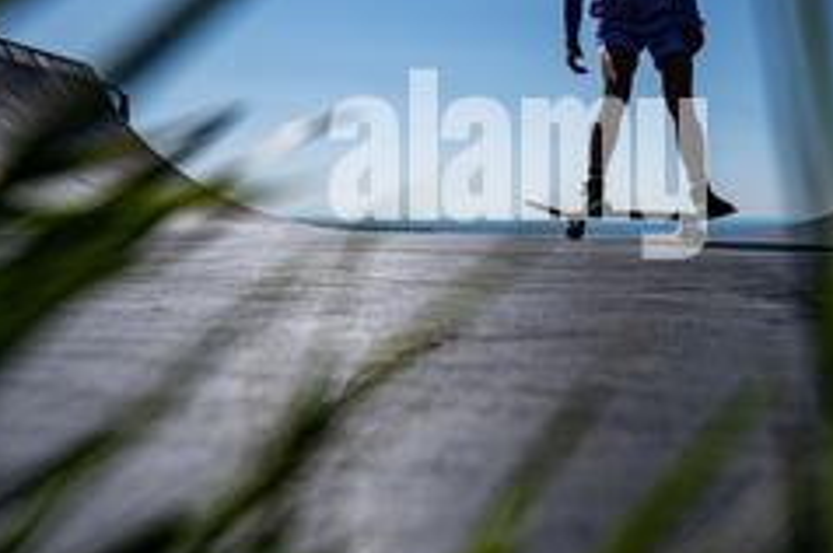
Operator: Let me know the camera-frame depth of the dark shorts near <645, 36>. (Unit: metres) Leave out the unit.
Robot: 4.582
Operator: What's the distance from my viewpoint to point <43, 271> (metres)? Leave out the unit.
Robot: 1.036
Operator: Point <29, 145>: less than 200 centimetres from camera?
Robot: Yes
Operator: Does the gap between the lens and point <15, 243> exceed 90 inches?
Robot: No
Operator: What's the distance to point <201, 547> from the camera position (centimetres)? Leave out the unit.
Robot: 104.7
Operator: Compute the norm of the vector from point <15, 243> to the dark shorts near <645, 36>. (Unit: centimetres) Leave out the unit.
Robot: 373.2
